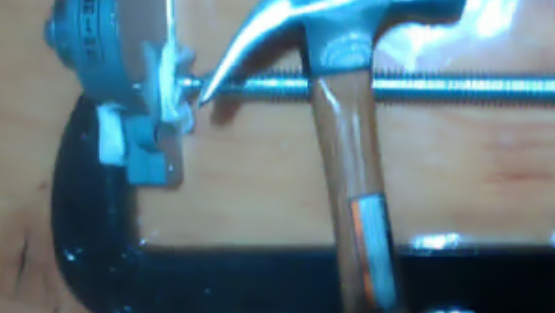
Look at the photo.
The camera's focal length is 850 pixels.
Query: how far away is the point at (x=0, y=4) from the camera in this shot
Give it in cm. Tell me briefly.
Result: The range from the camera to the point at (x=0, y=4) is 45.1 centimeters.
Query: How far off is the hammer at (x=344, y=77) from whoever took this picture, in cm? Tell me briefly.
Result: The z-distance from the camera to the hammer at (x=344, y=77) is 38.4 centimeters.
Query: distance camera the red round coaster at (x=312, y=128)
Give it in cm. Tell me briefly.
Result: I don't see any red round coaster in this image.
